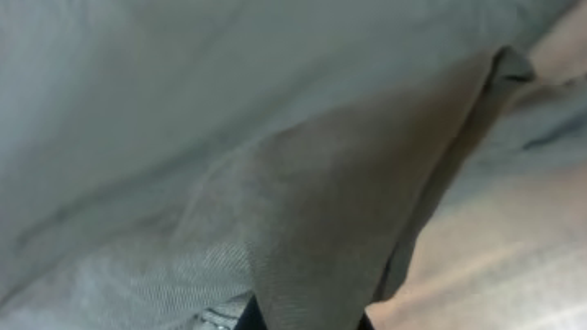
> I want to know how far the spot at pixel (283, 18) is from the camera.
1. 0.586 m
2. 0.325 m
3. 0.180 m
2
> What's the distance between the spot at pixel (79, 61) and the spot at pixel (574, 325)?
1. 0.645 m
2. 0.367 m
2
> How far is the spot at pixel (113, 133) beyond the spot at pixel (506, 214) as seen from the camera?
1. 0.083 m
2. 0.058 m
1
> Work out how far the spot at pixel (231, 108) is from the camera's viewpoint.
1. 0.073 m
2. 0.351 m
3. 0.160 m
2
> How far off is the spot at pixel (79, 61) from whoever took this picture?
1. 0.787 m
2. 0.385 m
2
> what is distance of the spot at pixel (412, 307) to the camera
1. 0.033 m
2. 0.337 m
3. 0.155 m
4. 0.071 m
2
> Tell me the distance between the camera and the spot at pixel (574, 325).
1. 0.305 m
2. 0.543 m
1
